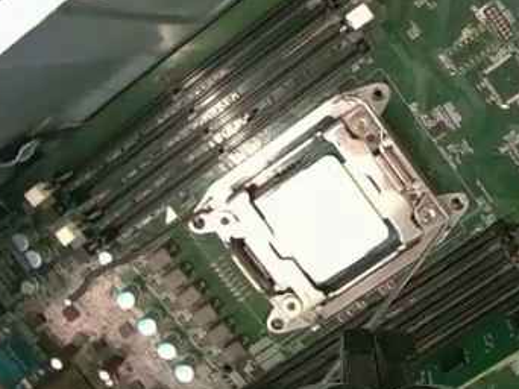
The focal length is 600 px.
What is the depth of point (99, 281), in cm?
26.8
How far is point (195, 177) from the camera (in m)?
0.256
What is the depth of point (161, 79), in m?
0.252
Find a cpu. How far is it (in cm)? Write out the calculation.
Location: (317, 221)
Edges: (291, 178), (352, 267)
Span in the image = √((352 - 291)² + (267 - 178)²) = 108 px
True span ≈ 4.5 cm
Depth = focal length · true span / span in the image = 600 · 4.5 / 108 = 25.0 cm
